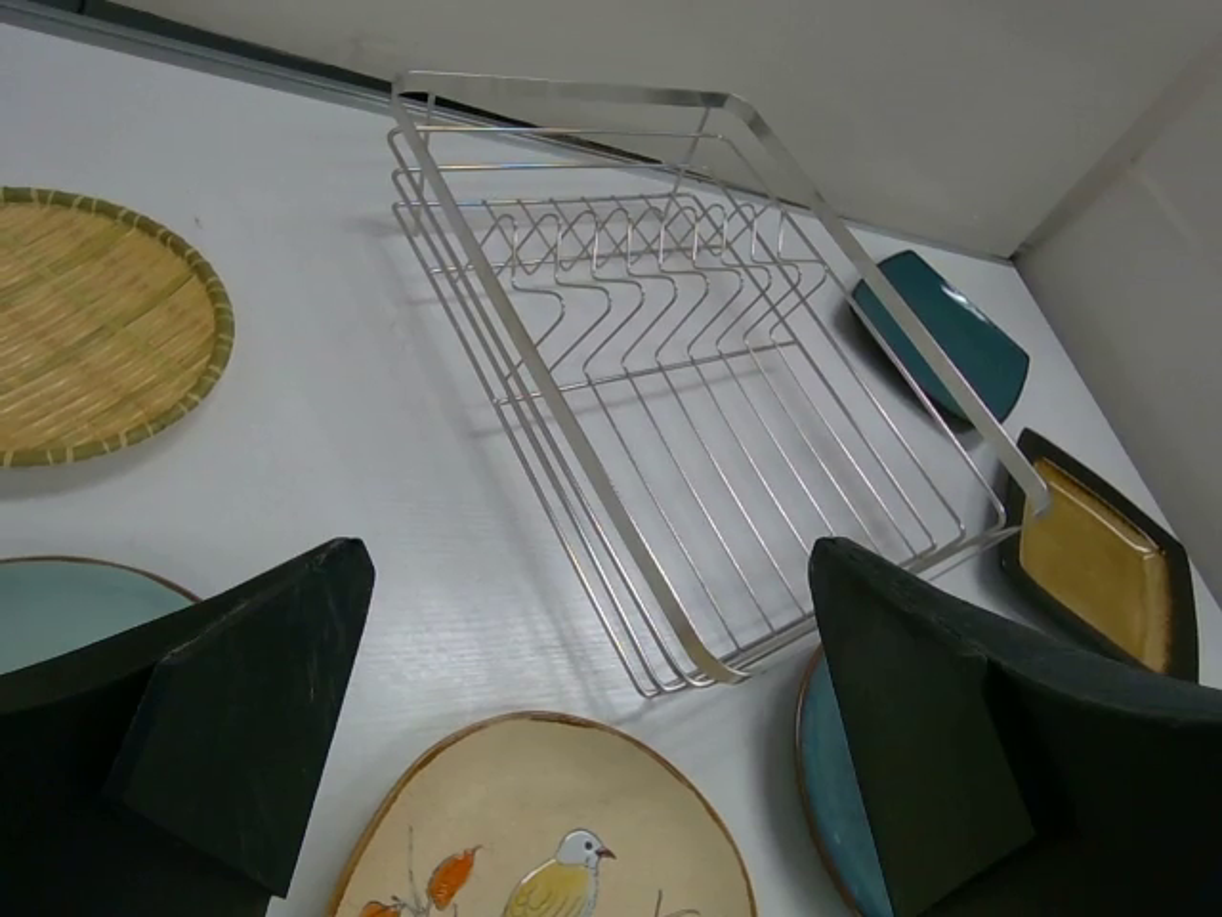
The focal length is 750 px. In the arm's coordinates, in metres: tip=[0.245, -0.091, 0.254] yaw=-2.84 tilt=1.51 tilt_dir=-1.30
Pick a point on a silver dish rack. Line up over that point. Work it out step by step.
Silver dish rack: pixel (701, 421)
Where the gripper would land: (403, 786)
Offset right in the image ≈ 0.176 m
Offset up in the image ≈ 0.271 m
Image right, in the arm's axes = (cos(yaw), sin(yaw)) = (cos(-2.84), sin(-2.84)) = (-0.955, -0.297)
Image up, in the arm's axes = (-sin(yaw), cos(yaw)) = (0.297, -0.955)
Move = offset right × image right + offset up × image up = 0.176 × (-0.955, -0.297) + 0.271 × (0.297, -0.955) = (-0.088, -0.311) m
New position = tip + move = (0.245, -0.091) + (-0.088, -0.311) = (0.157, -0.402) m
Length of the move = √((-0.088)² + (-0.311)²) = 0.323 m
Already lined up (within 0.02 m)? 0.323 ≥ 0.02, so no
